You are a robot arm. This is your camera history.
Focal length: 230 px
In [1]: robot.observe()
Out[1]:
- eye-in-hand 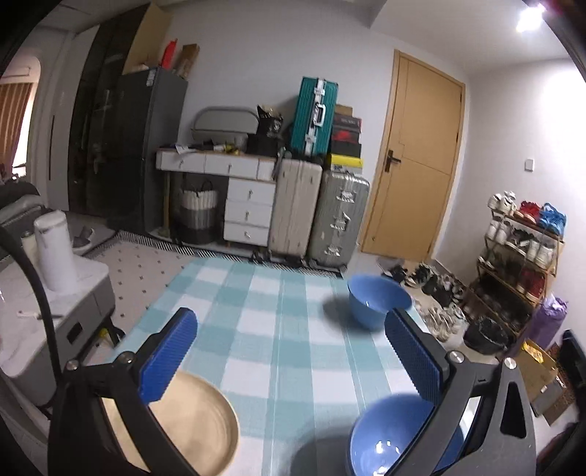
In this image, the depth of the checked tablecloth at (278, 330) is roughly 43.7 centimeters.
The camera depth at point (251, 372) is 32.4 centimeters.
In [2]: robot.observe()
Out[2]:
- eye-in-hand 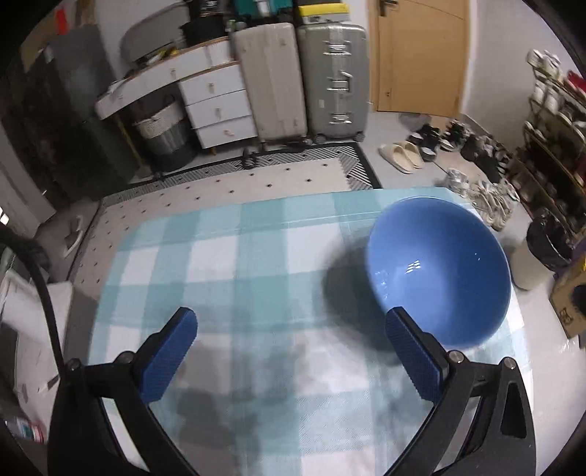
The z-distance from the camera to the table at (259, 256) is 29.6 centimeters.
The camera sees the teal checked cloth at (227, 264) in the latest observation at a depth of 29.5 centimeters.
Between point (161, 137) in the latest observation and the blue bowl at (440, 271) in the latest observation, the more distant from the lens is point (161, 137) in the latest observation.
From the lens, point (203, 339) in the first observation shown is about 36.8 centimeters away.
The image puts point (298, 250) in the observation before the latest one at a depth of 166.7 centimeters.
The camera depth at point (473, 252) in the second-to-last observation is 157.0 centimeters.
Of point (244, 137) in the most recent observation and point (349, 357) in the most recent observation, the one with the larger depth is point (244, 137) in the most recent observation.
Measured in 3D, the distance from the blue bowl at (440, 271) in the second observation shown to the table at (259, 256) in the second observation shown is 23.3 centimeters.
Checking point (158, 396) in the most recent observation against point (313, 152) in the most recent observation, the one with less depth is point (158, 396) in the most recent observation.
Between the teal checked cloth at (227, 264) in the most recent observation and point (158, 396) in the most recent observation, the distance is 23.9 centimeters.
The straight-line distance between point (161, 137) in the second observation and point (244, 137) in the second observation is 52.1 centimeters.
